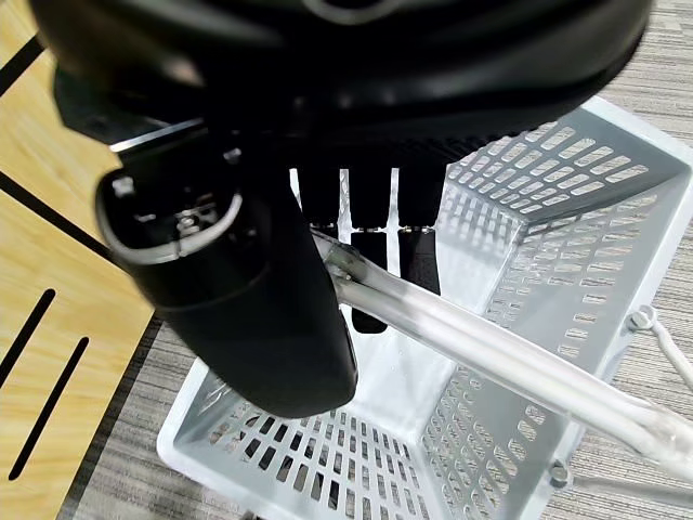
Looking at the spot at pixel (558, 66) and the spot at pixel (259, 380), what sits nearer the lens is the spot at pixel (558, 66).
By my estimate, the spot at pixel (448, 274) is 17 inches from the camera.
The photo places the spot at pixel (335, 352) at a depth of 3 inches.
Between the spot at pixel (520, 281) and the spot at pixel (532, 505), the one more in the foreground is the spot at pixel (532, 505).
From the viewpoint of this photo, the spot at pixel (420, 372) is 17 inches away.
